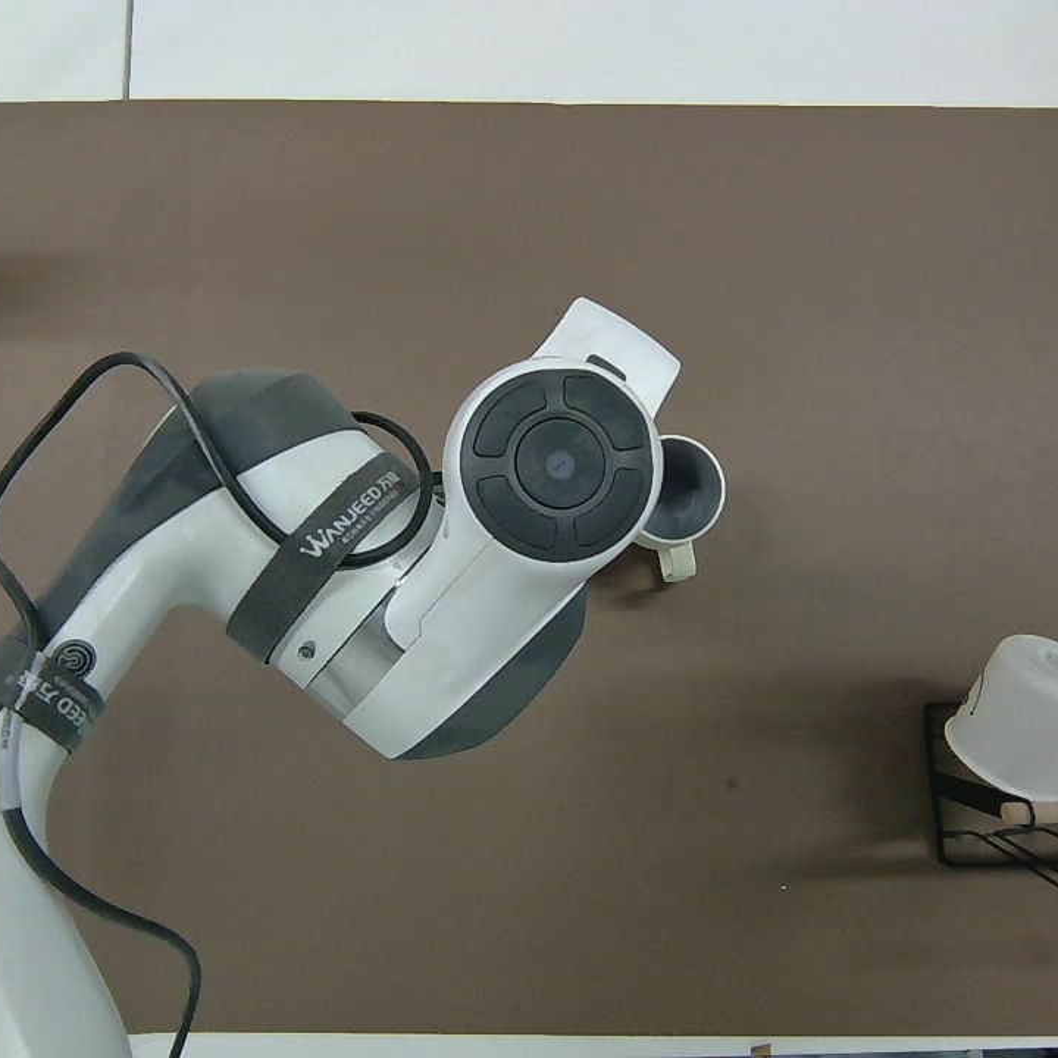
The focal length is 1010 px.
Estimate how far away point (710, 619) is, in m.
0.848
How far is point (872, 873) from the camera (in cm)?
82.5
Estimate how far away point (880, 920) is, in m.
0.820
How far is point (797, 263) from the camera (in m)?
0.883
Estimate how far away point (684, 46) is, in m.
0.910
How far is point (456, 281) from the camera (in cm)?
88.3
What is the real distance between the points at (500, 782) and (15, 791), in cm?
53.6
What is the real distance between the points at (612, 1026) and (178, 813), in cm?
39.4
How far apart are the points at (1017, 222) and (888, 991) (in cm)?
66.1
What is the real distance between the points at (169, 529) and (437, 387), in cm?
52.1
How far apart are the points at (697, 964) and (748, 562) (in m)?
0.331
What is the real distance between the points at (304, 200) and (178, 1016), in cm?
69.3
